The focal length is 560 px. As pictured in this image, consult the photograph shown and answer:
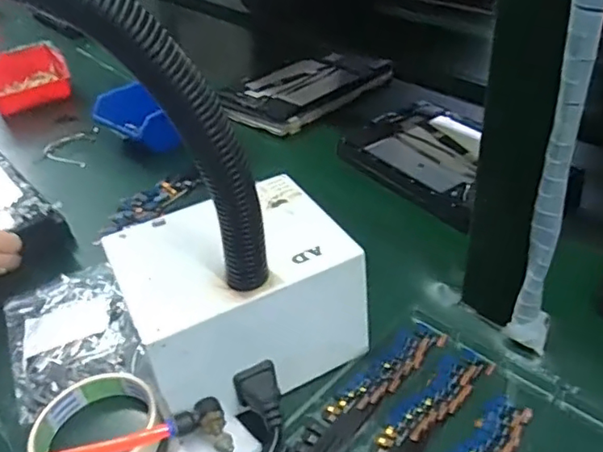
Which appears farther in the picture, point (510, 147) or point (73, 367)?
point (73, 367)

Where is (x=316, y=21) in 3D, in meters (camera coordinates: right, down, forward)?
(0.030, -0.426, 1.172)

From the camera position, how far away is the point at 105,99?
73.8 centimetres

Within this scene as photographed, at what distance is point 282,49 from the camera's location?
1217 mm

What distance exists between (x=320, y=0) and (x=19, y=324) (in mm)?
894

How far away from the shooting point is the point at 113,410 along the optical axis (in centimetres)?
43.9

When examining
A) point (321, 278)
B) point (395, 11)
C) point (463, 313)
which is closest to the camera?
point (321, 278)

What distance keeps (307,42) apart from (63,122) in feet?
1.828

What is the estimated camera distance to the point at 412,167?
0.629 metres

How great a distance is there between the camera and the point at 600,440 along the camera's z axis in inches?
14.39

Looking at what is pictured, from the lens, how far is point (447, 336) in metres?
0.442

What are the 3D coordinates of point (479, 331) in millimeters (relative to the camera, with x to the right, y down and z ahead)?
(141, 83, 443)

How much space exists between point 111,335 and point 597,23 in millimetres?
416

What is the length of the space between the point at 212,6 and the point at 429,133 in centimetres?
115.0

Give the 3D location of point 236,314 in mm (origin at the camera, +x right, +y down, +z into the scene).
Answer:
(-41, 56, 357)

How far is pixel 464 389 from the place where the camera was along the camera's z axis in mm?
403

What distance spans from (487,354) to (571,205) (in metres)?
0.250

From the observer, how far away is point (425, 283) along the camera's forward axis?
0.489 meters

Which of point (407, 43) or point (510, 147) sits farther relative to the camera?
point (407, 43)

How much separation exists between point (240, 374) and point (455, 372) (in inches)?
6.26

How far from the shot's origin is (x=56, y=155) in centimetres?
76.9

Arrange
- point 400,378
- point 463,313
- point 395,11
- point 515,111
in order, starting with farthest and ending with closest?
point 395,11 > point 463,313 > point 400,378 > point 515,111

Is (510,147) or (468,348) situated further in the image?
(468,348)
